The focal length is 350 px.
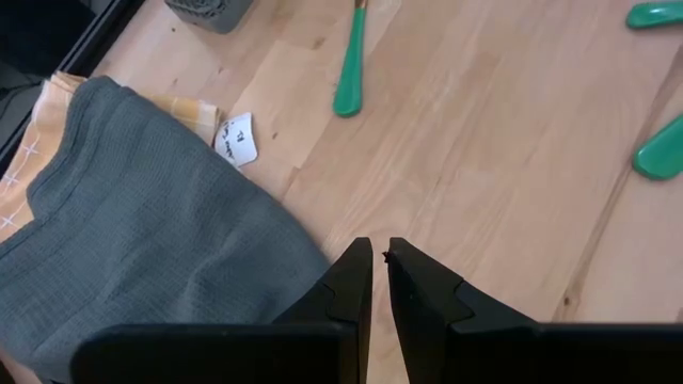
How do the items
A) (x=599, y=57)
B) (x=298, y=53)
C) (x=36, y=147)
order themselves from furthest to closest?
(x=36, y=147) > (x=298, y=53) > (x=599, y=57)

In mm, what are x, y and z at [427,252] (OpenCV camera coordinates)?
(53, 36, 222)

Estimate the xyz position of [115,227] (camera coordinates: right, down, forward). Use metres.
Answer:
(-0.170, 0.024, 0.256)

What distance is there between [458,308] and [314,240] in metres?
0.188

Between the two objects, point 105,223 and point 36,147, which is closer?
point 105,223

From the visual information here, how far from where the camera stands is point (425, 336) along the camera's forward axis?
7.1cm

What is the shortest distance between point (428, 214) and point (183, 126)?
200 millimetres

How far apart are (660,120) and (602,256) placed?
3.63 inches

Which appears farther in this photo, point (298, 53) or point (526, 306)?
point (298, 53)

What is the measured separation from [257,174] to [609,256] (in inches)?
9.46

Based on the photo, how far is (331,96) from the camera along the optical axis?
11.06 inches

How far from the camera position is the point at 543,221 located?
0.679 feet

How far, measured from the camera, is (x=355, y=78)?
276 millimetres

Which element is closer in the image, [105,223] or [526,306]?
[526,306]

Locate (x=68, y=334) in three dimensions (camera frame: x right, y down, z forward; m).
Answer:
(-0.168, 0.085, 0.209)

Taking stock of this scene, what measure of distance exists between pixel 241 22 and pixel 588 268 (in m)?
0.353

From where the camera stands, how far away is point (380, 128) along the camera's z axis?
0.259m

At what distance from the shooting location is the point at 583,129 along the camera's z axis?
0.216 metres

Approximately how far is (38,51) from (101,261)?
226.1 centimetres

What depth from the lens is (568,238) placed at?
200 mm

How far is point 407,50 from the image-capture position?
27.4cm

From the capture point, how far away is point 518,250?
20.6 cm

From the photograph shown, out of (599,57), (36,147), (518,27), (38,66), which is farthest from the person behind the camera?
(38,66)
